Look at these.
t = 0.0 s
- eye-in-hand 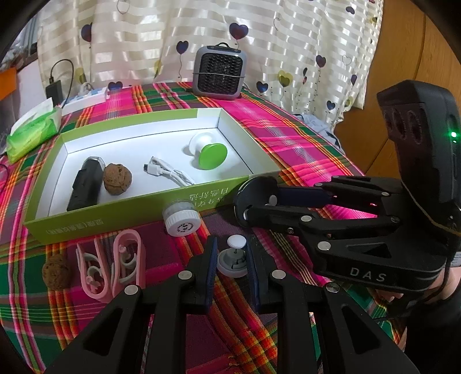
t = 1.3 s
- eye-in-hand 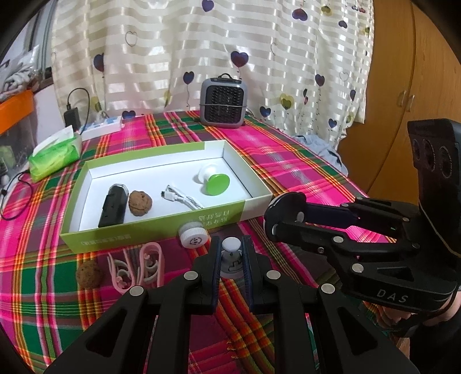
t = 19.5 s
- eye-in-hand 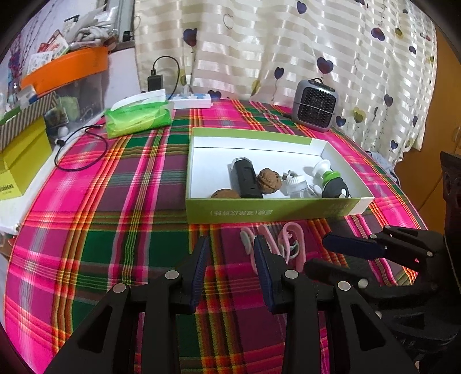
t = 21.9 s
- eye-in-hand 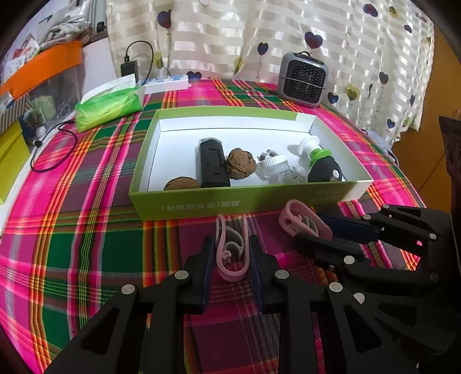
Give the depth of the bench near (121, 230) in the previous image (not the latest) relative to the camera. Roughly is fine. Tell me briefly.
About 6 inches.
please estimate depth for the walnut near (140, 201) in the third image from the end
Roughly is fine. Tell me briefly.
7 inches, roughly.
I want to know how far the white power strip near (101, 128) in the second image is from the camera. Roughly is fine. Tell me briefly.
14 inches.
